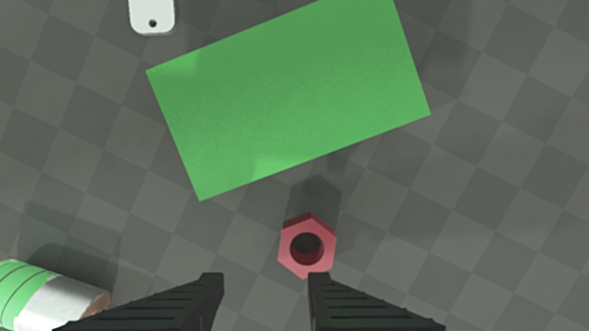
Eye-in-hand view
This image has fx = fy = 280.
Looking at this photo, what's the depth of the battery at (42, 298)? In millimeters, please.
126 mm
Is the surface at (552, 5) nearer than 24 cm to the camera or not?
Yes
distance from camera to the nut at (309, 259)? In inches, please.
5.4 in
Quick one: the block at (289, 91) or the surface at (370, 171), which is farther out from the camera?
The surface at (370, 171)
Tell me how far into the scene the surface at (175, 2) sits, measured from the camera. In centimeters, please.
13.3 cm
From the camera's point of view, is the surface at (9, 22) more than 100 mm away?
Yes
